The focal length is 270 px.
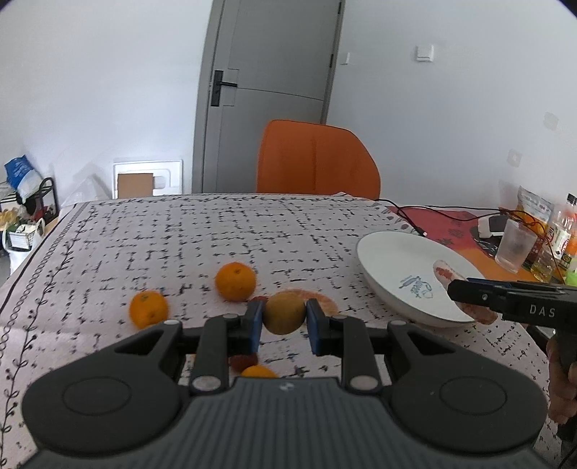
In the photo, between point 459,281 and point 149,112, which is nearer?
point 459,281

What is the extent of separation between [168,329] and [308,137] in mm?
859

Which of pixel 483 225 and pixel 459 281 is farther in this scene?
pixel 483 225

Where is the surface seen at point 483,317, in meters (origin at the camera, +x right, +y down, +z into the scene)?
(0.175, 0.068, 0.186)

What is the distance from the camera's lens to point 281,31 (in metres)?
1.332

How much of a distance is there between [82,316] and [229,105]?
158.4cm

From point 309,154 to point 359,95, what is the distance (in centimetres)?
85.5

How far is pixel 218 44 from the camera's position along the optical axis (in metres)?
1.260

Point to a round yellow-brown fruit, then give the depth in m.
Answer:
(283, 313), 0.134 m

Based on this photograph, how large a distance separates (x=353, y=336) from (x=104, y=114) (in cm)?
179.3

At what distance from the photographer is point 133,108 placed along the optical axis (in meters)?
1.281

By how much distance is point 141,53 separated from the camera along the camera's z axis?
112.4 centimetres

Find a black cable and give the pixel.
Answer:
(420,231)

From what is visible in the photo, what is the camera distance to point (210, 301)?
0.874ft

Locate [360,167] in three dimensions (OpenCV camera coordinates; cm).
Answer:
(26.0, -26.2, 90.3)

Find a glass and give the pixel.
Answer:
[514,245]

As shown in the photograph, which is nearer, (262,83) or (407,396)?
(407,396)

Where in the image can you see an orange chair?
(317, 158)

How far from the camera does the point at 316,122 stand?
1.736 m

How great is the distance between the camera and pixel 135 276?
26.7 centimetres

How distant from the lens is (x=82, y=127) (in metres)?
1.194
